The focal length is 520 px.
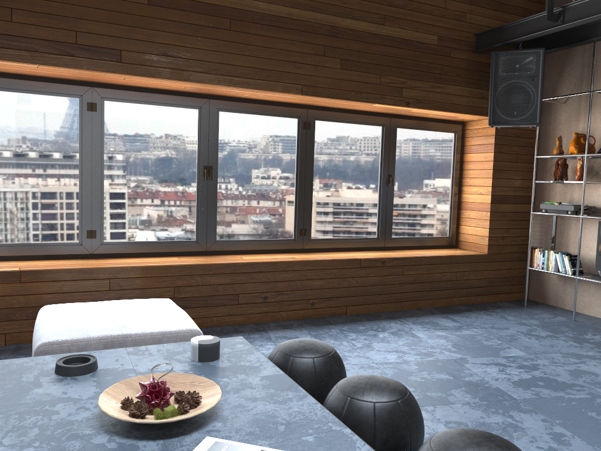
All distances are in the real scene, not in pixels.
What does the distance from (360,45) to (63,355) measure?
359 centimetres

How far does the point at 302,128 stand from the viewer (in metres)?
4.98

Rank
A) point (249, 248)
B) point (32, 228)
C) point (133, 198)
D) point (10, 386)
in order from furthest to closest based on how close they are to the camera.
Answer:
point (249, 248), point (133, 198), point (32, 228), point (10, 386)

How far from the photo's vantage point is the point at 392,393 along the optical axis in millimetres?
1920

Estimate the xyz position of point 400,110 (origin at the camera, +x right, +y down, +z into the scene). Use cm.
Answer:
(99, -112, 513)

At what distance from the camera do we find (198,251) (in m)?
4.65

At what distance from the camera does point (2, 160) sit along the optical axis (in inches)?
156

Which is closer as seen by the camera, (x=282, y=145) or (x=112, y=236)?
(x=112, y=236)

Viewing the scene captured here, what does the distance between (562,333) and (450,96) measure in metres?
2.42

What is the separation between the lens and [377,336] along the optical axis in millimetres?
4196

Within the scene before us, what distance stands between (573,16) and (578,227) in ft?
6.90

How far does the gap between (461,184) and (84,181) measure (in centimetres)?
393

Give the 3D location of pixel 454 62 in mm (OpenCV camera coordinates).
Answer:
(1514, -1590, 5115)

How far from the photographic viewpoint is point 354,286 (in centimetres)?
484

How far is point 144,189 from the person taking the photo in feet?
14.5

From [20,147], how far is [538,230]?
16.8ft

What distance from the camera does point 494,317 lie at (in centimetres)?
495

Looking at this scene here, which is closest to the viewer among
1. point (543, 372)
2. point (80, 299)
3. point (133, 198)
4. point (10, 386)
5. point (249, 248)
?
point (10, 386)

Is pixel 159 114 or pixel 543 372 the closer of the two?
pixel 543 372

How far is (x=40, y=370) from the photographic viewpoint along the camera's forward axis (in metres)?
2.06

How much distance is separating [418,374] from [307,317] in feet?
4.83

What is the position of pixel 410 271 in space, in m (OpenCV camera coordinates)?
(1.08, 0.46, 5.10)
